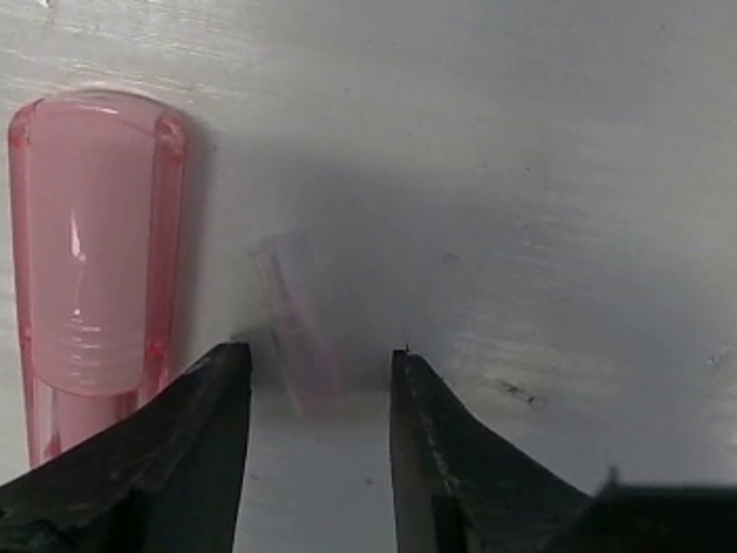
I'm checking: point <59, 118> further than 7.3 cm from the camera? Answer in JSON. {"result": true}
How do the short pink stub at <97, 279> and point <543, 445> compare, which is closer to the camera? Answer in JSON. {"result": "short pink stub at <97, 279>"}
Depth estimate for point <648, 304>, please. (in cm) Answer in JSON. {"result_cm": 14.9}
